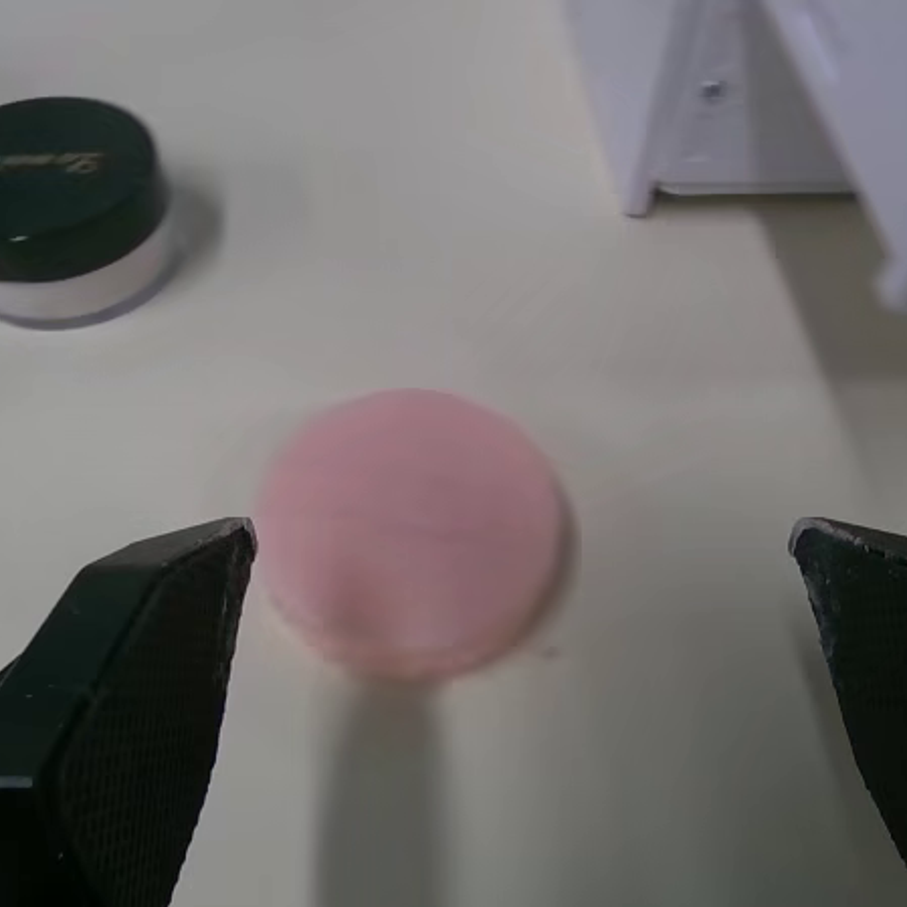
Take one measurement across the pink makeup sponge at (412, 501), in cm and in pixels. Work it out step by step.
True size ≈ 5.6 cm
Endpoints: (412, 390), (412, 679)
Apparent size = 679 - 390 = 289 px
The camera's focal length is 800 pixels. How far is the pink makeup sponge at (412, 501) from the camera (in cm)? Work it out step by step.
Distance from the camera = focal length · true size / apparent size = 800 · 5.6 / 289 = 15.5 cm
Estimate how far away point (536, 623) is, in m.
0.141
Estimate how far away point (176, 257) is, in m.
0.194
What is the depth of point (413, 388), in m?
0.169
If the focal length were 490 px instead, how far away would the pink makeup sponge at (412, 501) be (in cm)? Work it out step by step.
Distance from the camera = focal length · true size / apparent size = 490 · 5.6 / 289 = 9.5 cm
